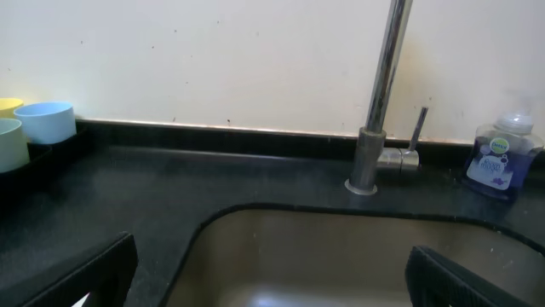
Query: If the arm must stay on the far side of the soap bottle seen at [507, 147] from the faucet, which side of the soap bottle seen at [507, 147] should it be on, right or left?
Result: right
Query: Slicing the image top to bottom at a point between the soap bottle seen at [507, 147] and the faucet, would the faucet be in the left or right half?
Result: left
